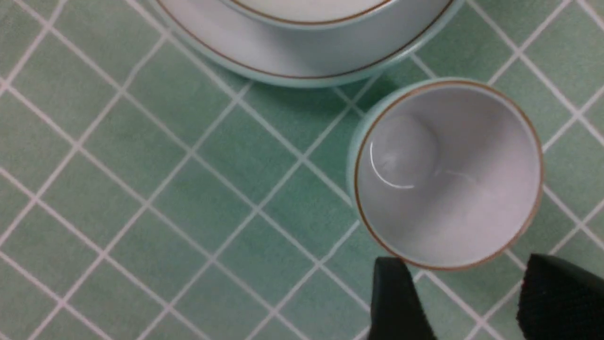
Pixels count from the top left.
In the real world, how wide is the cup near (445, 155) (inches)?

2.9 inches

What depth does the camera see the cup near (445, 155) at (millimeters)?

237 millimeters

